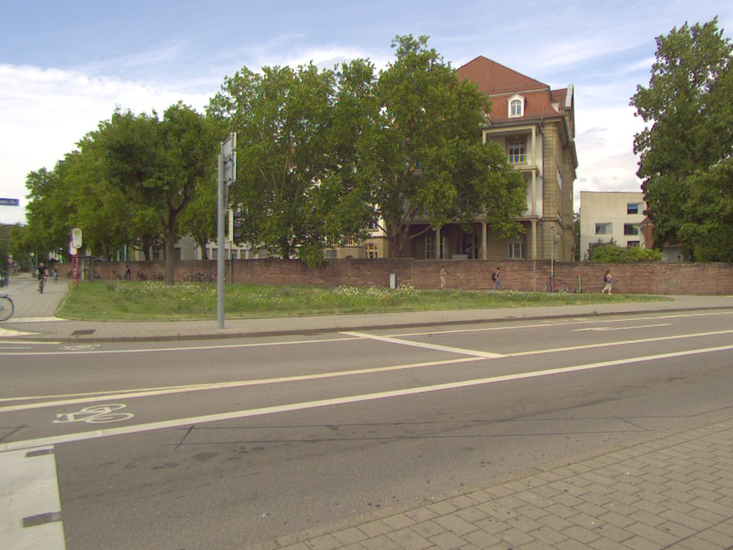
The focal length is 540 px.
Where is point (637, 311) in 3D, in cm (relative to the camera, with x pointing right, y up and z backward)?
(1094, -140, -2208)

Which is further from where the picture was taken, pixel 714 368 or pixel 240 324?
pixel 240 324

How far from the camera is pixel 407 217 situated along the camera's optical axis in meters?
45.6

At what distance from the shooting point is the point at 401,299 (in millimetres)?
22760

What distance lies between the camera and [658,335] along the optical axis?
13224mm

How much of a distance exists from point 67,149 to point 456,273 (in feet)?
187

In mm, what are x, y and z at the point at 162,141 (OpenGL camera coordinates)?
(-11999, 7518, -31342)

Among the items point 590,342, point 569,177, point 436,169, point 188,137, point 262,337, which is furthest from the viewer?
point 569,177

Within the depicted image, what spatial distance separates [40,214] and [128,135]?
1656 inches

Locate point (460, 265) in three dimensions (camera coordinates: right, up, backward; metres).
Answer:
(7.15, 0.73, -41.41)

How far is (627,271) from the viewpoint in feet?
128

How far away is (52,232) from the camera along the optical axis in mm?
62687

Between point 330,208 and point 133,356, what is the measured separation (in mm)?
31471

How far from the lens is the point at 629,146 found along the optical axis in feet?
176

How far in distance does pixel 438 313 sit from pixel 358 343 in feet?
22.4

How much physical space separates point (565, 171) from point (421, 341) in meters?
58.6

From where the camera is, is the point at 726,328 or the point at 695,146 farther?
the point at 695,146

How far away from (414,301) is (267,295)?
6.03 metres

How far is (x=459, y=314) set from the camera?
18.4 m

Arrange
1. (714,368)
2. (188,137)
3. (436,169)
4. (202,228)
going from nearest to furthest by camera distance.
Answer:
(714,368) → (188,137) → (436,169) → (202,228)

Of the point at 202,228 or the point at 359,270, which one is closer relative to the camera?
the point at 359,270

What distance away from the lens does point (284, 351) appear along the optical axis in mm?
10712

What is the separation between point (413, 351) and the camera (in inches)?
420
